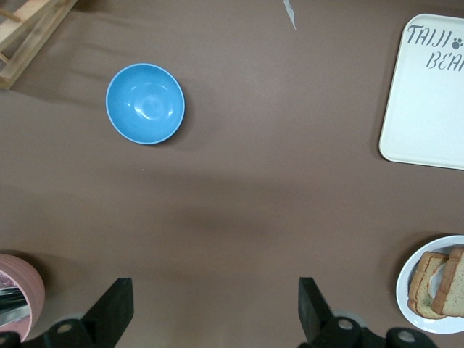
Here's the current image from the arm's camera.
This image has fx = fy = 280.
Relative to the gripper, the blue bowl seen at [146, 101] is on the left.
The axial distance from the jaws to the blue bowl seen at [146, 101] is 36.4 cm.
